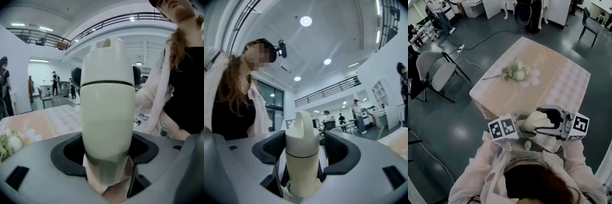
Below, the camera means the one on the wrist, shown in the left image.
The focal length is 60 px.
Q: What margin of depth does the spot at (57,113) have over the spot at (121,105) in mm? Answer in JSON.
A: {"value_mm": 349}
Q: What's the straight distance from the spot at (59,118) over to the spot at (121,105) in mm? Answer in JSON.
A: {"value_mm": 472}
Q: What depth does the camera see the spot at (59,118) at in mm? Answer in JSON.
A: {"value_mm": 390}
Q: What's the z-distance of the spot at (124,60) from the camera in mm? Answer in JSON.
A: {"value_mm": 96}
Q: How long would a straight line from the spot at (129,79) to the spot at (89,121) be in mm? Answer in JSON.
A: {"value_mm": 105}
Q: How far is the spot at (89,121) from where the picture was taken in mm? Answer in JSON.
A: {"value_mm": 108}
